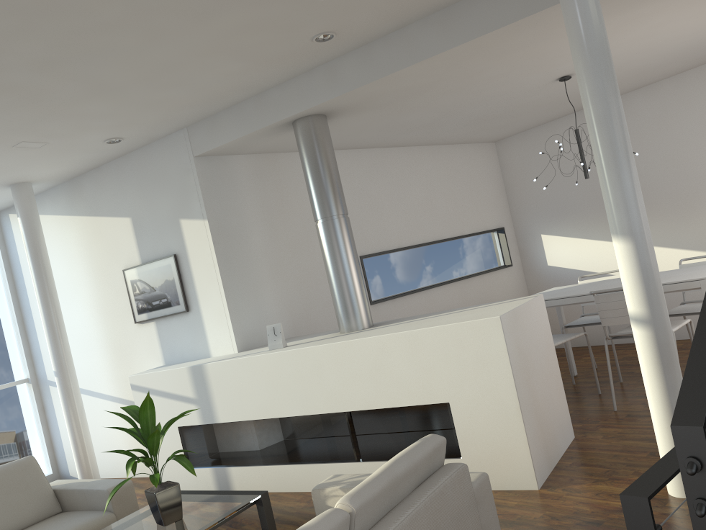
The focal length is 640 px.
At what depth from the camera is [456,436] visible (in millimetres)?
3179

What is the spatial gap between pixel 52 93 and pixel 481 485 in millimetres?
2738

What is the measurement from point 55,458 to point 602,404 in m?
4.55

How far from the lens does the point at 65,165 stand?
4591mm

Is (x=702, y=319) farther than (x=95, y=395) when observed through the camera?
No

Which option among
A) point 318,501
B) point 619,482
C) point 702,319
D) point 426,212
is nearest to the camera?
point 702,319

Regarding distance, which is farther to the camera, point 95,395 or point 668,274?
point 95,395

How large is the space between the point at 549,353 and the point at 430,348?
30.2 inches

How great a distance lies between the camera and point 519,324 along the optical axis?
3.19 m

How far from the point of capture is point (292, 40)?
10.7 feet

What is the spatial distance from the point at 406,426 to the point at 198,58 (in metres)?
2.15

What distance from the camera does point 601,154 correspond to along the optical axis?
2609mm

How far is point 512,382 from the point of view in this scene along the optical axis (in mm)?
2996

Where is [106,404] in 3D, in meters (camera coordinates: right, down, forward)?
(-1.99, 1.12, 5.12)

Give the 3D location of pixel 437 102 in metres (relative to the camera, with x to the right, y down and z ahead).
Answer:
(0.58, -1.10, 4.37)

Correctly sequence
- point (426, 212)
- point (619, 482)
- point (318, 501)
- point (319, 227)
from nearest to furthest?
1. point (318, 501)
2. point (619, 482)
3. point (319, 227)
4. point (426, 212)

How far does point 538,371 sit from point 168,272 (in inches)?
104

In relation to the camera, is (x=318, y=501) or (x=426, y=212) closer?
(x=318, y=501)

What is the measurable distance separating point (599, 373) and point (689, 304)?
87cm

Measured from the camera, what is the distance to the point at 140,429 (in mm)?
2948

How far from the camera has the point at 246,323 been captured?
14.4ft

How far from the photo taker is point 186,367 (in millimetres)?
4137

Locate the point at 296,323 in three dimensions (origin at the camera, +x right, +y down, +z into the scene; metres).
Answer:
(-0.42, 0.43, 4.66)
